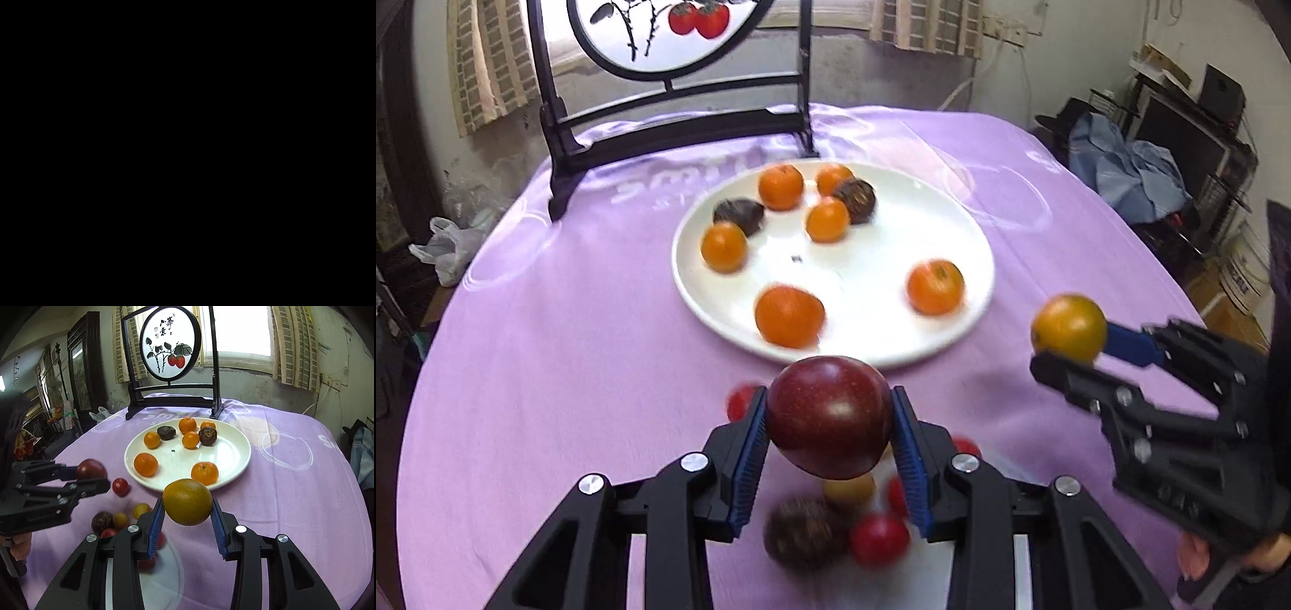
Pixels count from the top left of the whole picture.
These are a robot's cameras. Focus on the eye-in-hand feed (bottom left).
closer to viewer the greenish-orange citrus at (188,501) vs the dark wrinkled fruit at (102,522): the greenish-orange citrus
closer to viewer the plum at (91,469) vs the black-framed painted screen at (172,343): the plum
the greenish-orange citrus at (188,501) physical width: 3.7 cm
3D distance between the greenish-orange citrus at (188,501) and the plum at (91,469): 11.2 cm
